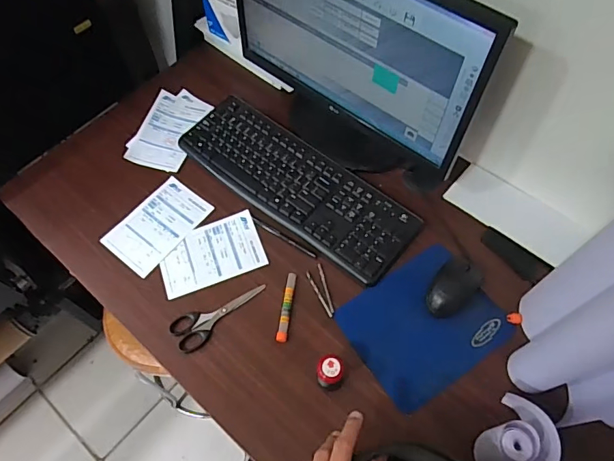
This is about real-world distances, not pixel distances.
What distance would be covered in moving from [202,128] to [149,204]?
0.172m

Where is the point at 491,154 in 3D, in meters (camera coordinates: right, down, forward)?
(0.310, -0.128, 0.774)

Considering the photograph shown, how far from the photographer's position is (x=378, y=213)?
751mm

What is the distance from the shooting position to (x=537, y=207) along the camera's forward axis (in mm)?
753

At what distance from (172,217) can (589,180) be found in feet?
2.177

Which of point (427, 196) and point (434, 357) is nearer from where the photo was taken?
point (434, 357)

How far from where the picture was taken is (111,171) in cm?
81.1

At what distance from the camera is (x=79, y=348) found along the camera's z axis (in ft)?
4.683

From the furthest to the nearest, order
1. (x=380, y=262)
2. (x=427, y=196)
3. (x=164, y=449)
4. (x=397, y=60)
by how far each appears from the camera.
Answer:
1. (x=164, y=449)
2. (x=427, y=196)
3. (x=380, y=262)
4. (x=397, y=60)

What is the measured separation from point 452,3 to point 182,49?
66.3cm

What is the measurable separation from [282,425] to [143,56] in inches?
39.96

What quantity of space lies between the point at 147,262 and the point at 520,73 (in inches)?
24.51

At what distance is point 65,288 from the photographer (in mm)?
1171

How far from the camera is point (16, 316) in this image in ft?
3.684

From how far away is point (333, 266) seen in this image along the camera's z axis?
2.368 feet

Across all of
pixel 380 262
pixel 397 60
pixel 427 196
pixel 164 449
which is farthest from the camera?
pixel 164 449

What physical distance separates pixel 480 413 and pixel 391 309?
0.180m

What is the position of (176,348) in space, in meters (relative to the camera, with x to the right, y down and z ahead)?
(-0.191, 0.173, 0.671)

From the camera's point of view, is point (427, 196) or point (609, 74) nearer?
point (609, 74)

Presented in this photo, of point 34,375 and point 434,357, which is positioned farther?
point 34,375

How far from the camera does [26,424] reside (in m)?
1.354

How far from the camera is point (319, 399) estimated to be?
637mm

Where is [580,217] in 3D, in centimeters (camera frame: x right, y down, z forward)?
(42.4, -2.1, 71.3)
